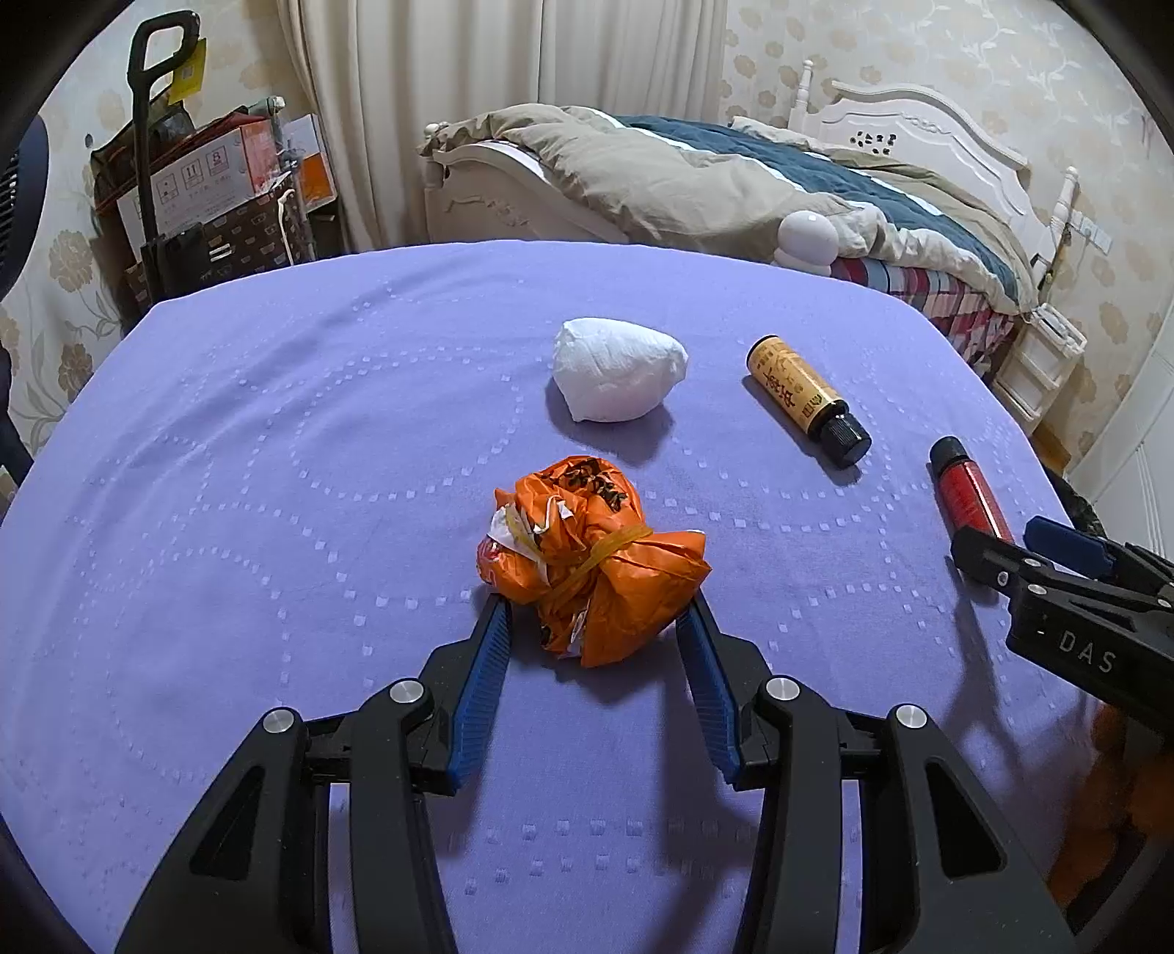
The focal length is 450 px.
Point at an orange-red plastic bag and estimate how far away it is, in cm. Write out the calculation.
Position in the image: (569, 544)
Endpoints: (539, 616), (635, 490)
Span in pixels = sqrt((635 - 539)**2 + (616 - 490)**2) = 158 px
Real span ~ 4.0 cm
Depth = focal length * real span / span in pixels = 450 * 4.0 / 158 = 11.4 cm
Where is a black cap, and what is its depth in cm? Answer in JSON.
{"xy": [845, 439], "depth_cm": 16.2}
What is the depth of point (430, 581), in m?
0.130
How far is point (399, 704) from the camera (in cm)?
7.0
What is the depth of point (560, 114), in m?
0.756
